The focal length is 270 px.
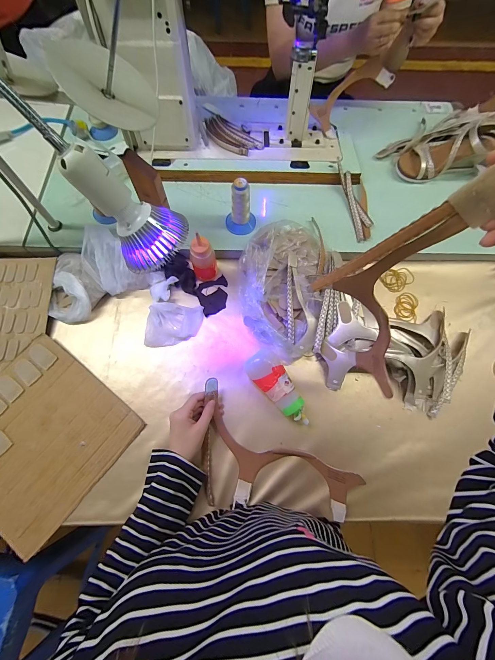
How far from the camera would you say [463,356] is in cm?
53.2

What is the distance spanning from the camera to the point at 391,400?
1.709 feet

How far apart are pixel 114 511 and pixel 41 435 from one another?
190mm

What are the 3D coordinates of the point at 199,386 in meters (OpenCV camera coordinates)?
(-0.096, 0.112, 0.532)

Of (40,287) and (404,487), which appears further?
(40,287)

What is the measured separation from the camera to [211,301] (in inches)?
23.03

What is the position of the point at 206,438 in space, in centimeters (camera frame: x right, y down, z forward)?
(-7.3, 19.4, 48.3)

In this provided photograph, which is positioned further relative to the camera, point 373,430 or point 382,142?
point 382,142

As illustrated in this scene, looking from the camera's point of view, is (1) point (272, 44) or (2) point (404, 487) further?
(1) point (272, 44)

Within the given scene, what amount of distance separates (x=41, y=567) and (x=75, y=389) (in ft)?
1.797

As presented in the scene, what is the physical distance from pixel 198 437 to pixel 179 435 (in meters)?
0.032

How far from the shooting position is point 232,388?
52.9 cm

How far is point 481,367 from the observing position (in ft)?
1.765

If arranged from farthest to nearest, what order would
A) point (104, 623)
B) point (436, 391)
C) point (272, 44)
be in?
1. point (272, 44)
2. point (436, 391)
3. point (104, 623)

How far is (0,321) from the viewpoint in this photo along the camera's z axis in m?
0.542

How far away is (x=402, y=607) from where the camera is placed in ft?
0.623

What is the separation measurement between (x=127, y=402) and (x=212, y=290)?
11.20 inches

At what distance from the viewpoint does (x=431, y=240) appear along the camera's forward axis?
9.09 inches

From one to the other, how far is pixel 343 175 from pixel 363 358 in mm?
454

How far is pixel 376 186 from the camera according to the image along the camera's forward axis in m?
0.665

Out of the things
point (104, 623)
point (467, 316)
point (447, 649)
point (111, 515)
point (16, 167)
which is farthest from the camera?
point (16, 167)

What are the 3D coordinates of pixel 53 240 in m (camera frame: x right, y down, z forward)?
(-0.411, -0.189, 0.571)

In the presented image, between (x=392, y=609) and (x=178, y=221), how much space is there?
0.397 m
